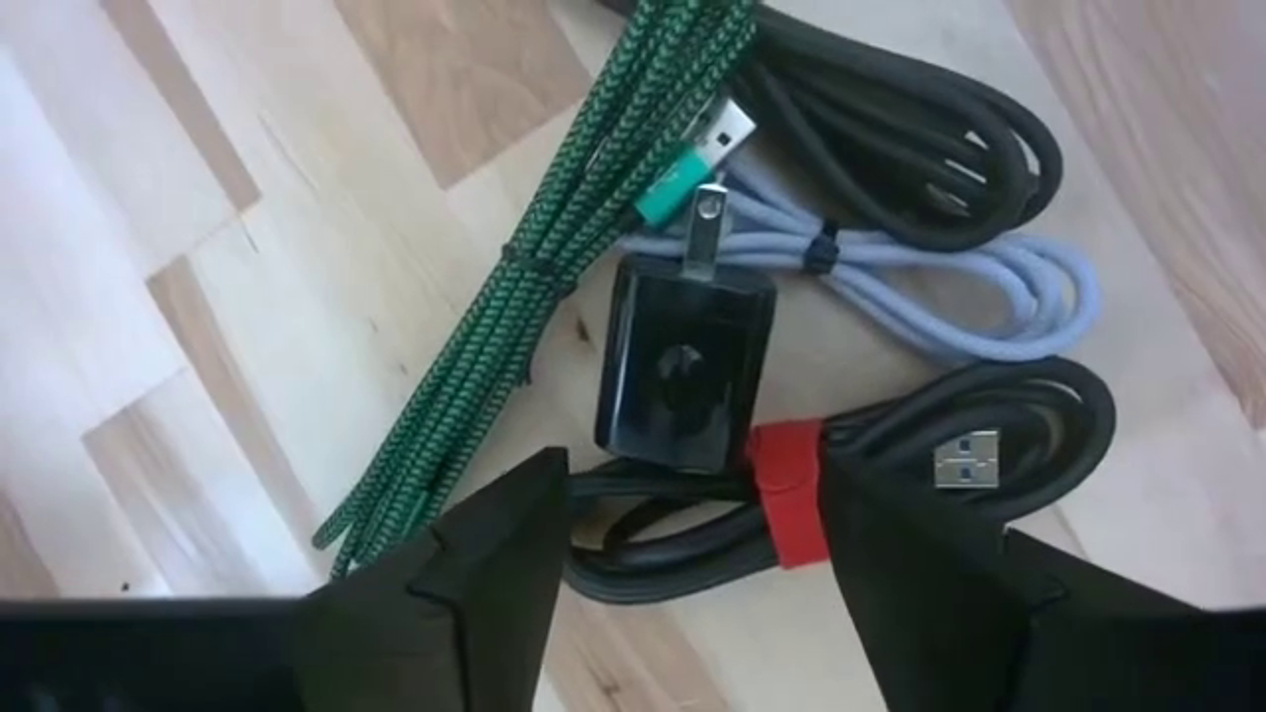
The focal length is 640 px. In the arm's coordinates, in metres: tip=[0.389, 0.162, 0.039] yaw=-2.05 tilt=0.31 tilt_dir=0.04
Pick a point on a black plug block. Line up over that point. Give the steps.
Black plug block: at (681, 366)
Going straight down, the gripper lands at: (703, 443)
Error right in the image: about -0.005 m
Error up in the image: about 0.016 m
Image right, in the arm's axes = (cos(yaw), sin(yaw)) = (cos(-2.05), sin(-2.05)) = (-0.461, -0.887)
Image up, in the arm's axes = (-sin(yaw), cos(yaw)) = (0.887, -0.461)
Move = error right * image right + error up * image up = -0.005 * (-0.461, -0.887) + 0.016 * (0.887, -0.461) = (0.016, -0.003) m
New position = tip + move = (0.389, 0.162) + (0.016, -0.003) = (0.405, 0.159) m
Distance to move = sqrt(0.016^2 + (-0.003)^2) = 0.016 m
Lined up already (within 0.02 m)? 0.016 < 0.02, so yes
